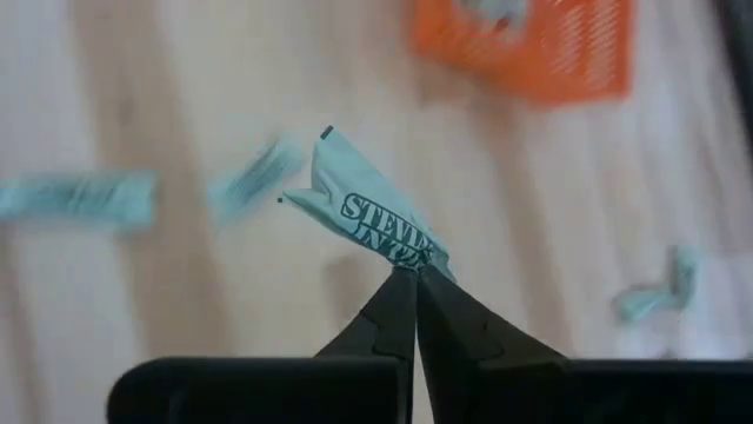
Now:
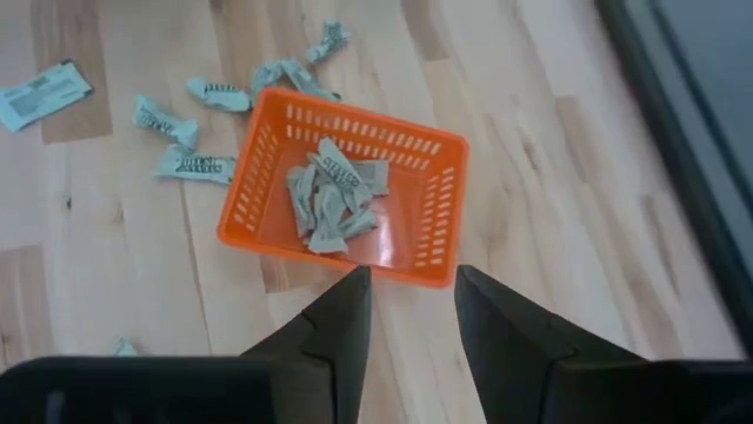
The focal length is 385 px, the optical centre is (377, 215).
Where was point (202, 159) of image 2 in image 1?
out of view
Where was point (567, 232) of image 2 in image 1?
[658, 95]
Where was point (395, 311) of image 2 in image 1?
[533, 145]
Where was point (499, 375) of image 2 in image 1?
on the gripper
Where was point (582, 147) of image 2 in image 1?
[670, 18]
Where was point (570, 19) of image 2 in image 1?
out of view
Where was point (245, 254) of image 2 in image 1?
[393, 60]
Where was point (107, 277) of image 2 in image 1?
[242, 58]
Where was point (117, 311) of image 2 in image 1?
[258, 102]
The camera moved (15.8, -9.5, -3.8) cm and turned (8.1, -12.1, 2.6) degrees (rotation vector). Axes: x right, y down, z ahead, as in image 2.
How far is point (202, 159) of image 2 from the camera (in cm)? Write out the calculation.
In image 1: out of view, so can't triangulate
Estimated depth ~ 29.0 cm
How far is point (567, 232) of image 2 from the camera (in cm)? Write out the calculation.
In image 1: (658, 95)
Lens distortion: small
With the camera's turn undone = (658, 95) rotated by (-8.1, 12.1, -2.6) degrees = (786, 118)
Parallax in x = 786 - 567 = 219 px
Pixels from centre = 786 - 377 = 409 px
Depth = (focal length * move right - pixels from centre * move ahead) / parallax = (385 * 15.8 - 409 * (-3.8)) / 219 = (6083 - (-1554.2)) / 219 = 7637.2 / 219 = 34.9 cm
